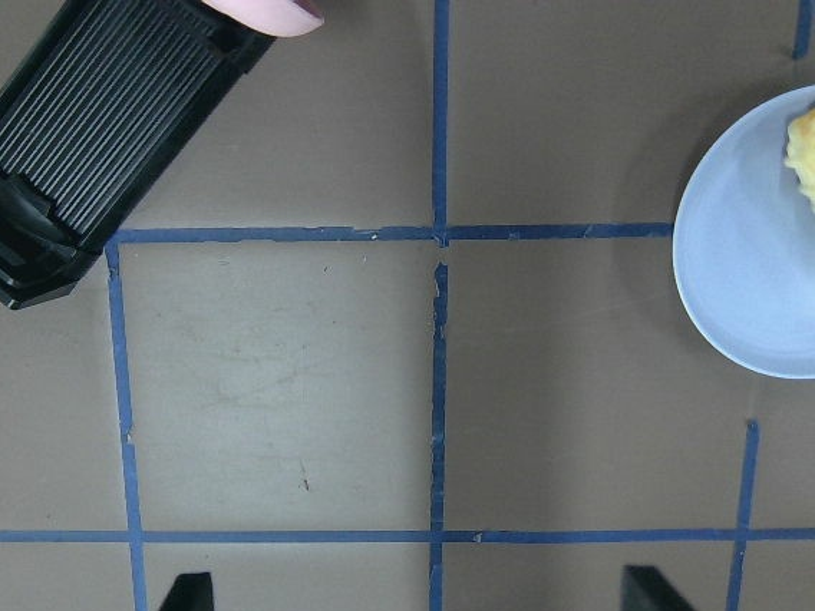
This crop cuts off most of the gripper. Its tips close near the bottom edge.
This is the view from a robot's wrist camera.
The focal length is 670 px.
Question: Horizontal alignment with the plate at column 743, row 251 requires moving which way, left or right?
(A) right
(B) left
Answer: A

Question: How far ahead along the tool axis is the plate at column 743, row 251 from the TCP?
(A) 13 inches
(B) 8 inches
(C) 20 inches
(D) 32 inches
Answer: A

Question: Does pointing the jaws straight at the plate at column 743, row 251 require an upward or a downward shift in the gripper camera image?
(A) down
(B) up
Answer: B

